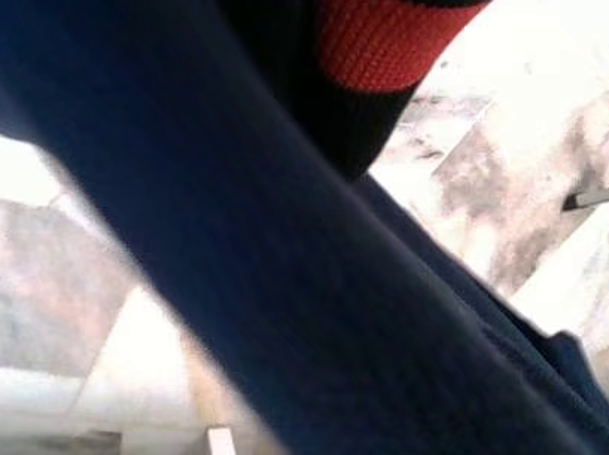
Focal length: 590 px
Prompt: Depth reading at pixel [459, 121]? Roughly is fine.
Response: Approximately 34 inches.

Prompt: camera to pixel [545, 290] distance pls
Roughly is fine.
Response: 42 inches, roughly.

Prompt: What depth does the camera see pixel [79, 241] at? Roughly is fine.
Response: The depth is 30 inches.

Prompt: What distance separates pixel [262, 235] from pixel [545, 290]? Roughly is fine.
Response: The distance is about 44 inches.

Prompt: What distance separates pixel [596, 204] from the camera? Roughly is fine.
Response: 38 inches or so.

